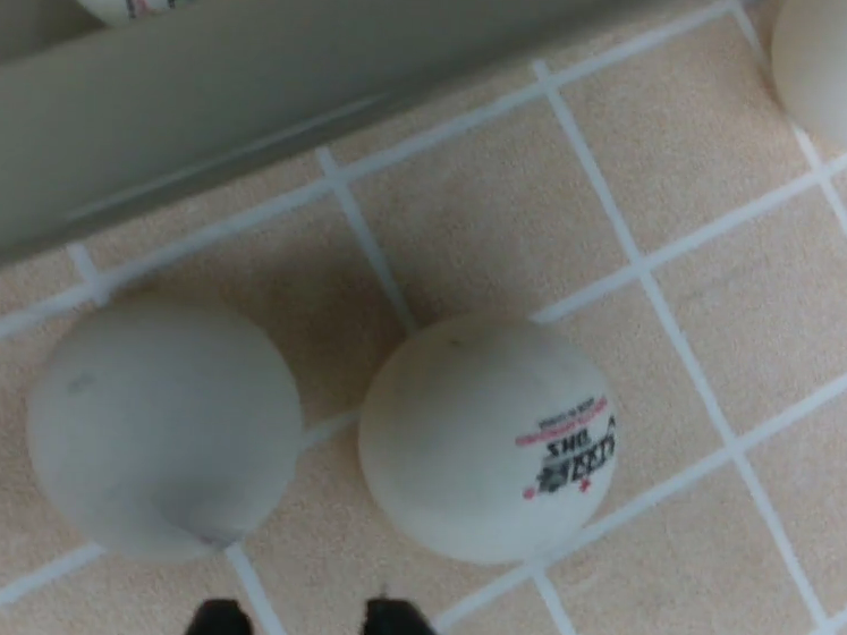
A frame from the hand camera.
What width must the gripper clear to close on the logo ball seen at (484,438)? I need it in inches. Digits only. 1.5
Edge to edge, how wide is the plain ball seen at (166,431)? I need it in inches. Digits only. 1.5
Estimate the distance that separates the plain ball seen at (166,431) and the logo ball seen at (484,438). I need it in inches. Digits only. 1.8
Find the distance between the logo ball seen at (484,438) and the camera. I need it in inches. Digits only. 5.7
